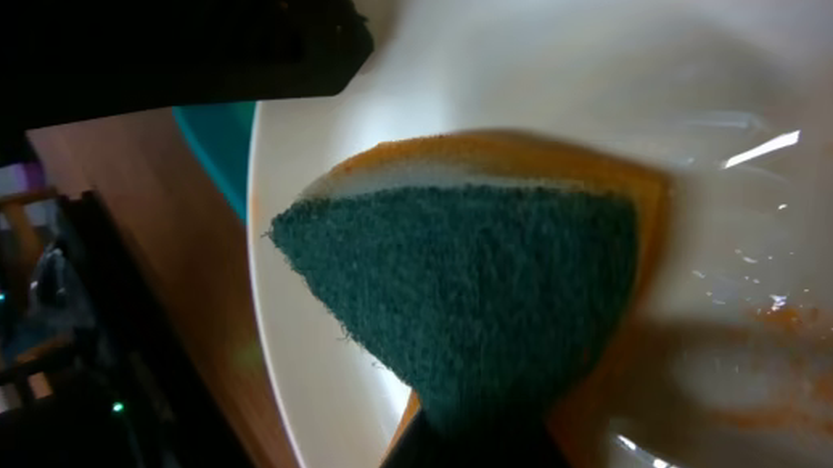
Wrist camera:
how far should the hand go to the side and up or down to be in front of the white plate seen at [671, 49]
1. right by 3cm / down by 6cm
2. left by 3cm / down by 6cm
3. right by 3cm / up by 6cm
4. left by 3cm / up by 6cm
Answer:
3.
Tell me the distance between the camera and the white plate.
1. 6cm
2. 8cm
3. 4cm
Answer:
2.
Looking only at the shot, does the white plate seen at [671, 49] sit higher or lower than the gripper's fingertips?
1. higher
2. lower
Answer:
1.
